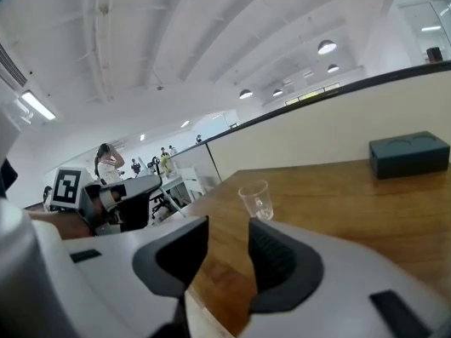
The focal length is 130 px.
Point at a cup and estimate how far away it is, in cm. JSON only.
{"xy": [255, 200], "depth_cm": 29.9}
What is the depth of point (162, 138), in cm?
506.8
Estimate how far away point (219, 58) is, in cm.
380.4
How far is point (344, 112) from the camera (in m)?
0.37
